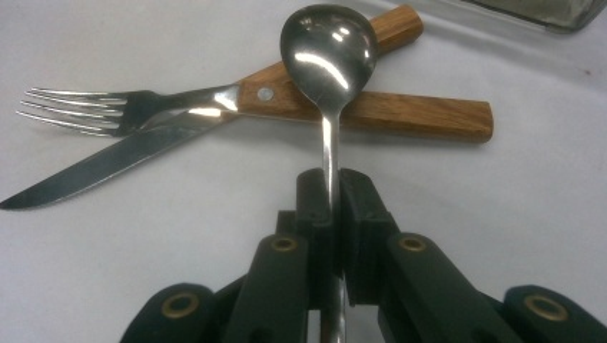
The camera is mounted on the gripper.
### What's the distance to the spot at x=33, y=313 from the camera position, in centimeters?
It's about 12.1 cm away.

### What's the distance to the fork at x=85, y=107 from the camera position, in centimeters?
It's about 15.3 cm away.

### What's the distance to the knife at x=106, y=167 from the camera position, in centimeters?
It's about 13.7 cm away.

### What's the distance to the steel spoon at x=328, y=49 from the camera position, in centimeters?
It's about 9.5 cm away.

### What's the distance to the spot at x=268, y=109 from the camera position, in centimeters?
It's about 11.9 cm away.

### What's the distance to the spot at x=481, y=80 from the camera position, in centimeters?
It's about 13.5 cm away.

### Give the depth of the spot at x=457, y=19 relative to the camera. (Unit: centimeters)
It's about 14.7 cm away.

